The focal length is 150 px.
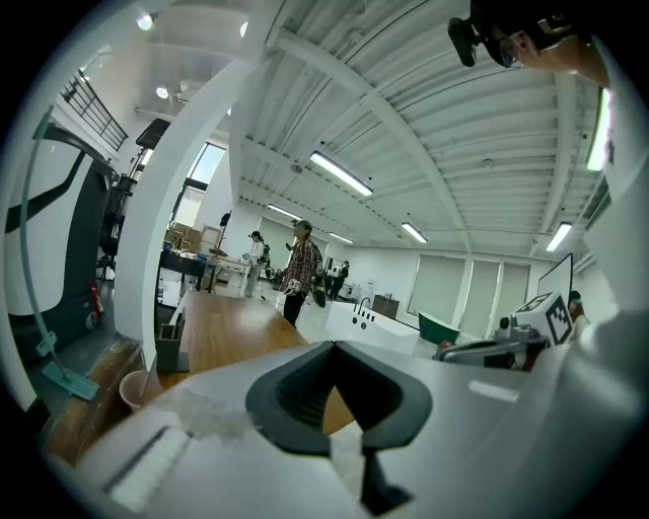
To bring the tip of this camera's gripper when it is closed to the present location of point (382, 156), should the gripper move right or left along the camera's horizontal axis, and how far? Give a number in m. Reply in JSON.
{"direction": "right", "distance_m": 0.779}

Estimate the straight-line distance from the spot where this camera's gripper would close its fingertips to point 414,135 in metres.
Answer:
2.159

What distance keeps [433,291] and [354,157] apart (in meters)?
4.359

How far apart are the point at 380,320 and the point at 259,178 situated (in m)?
4.089

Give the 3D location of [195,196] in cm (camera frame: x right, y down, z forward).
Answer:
(-497.3, -251.8, 442.3)

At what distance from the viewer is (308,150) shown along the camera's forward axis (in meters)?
2.098

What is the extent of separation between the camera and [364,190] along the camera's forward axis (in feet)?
7.563

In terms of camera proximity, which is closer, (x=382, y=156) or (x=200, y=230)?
(x=382, y=156)

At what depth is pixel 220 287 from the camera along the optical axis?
314.4 cm

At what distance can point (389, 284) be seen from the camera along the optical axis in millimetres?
5169

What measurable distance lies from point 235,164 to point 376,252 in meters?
5.211

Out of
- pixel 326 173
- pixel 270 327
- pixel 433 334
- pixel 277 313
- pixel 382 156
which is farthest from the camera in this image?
pixel 433 334

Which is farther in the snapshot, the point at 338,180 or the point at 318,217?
the point at 318,217

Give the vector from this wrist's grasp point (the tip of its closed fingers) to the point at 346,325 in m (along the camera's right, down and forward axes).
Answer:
(0.301, 0.995, 2.320)

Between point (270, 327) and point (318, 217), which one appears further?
point (318, 217)

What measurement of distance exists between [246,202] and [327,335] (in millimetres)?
5099

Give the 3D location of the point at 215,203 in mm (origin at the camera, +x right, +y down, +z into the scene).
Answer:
(-3949, -2110, 4493)

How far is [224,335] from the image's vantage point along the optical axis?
516mm

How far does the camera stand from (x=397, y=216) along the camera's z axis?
3.516 metres

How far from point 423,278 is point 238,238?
6406 mm

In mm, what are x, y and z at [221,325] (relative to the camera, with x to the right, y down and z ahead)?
(-469, 279, 571)

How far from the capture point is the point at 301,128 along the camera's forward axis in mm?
1699

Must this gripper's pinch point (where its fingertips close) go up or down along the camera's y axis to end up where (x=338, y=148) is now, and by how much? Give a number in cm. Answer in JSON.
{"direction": "up", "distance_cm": 173.6}

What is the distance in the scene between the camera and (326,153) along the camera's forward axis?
2.095m

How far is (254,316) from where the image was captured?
2.593ft

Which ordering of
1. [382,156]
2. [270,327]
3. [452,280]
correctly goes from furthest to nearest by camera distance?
[452,280] > [382,156] > [270,327]

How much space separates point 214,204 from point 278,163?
3.776 metres
